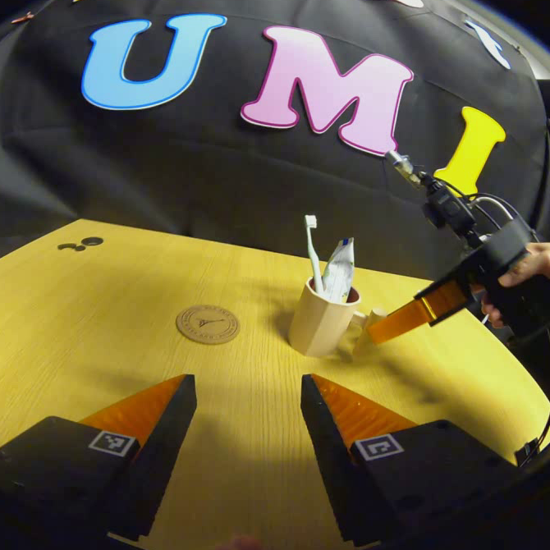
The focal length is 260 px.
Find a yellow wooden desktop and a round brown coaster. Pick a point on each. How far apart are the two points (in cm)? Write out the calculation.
Yellow wooden desktop: at (57, 347), depth ~ 23.3 cm
Round brown coaster: at (208, 323), depth ~ 35.4 cm
Gap in the image plane ~ 17.1 cm
Depth gap = 35.4 - 23.3 = 12.1 cm
Distance = sqrt(gap in the image plane**2 + depth gap**2) = sqrt(17.1**2 + 12.1**2) = 20.9 cm
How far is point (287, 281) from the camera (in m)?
0.532
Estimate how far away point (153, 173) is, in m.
0.551
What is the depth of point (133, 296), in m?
0.377
